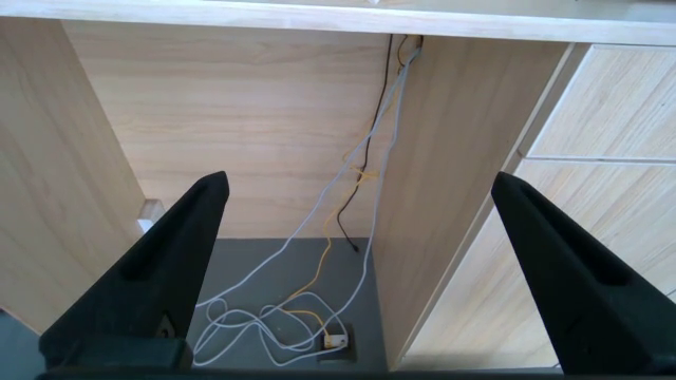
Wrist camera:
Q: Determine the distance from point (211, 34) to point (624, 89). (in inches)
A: 28.7 in.
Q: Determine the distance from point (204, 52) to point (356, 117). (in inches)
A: 15.1 in.
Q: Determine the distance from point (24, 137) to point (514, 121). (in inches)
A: 31.8 in.
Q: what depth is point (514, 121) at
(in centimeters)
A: 39.2 cm.
